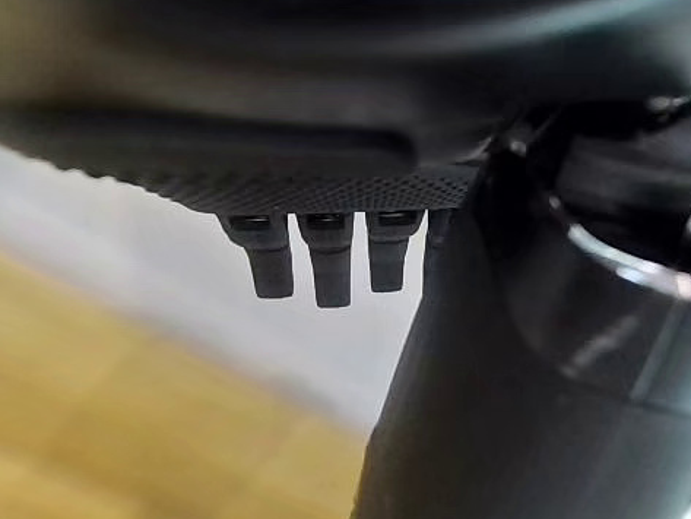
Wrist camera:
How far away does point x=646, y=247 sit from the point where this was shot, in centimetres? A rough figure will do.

Looks like 6 centimetres.

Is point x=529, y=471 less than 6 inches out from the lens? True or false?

true

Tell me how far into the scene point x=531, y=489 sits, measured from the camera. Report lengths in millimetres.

Roughly 70 millimetres.

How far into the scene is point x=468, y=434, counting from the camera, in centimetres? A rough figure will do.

The camera is 7 centimetres from point x=468, y=434.

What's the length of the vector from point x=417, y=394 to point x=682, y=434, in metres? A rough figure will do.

Just about 0.04 metres.

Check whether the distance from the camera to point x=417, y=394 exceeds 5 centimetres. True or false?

true

